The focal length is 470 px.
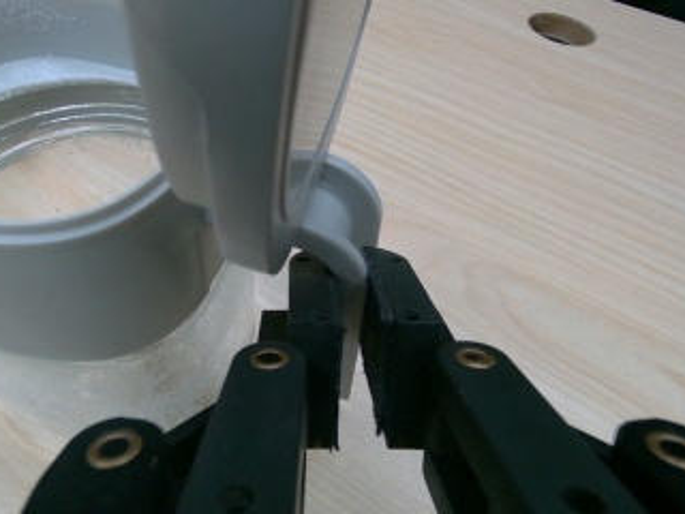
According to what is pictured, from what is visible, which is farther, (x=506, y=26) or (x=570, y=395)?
(x=506, y=26)

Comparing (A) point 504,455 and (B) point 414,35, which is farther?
(B) point 414,35

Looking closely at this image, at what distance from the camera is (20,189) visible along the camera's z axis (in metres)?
0.197

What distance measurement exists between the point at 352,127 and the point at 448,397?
20.7cm

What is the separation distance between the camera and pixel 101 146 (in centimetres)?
22.0

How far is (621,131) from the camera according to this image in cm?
28.6

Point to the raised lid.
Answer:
[245, 118]

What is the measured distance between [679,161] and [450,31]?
167 millimetres

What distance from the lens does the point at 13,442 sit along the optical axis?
137mm

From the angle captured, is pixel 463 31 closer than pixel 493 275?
No

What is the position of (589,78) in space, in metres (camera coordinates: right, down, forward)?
(0.163, -0.118, 0.320)

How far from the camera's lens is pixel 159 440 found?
0.057 metres

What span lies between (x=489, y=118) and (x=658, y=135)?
10.2 centimetres

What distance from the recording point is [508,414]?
61 mm

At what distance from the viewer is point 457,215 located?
225mm

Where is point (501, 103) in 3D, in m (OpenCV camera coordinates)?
(0.095, -0.092, 0.288)

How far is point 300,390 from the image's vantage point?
0.064 m
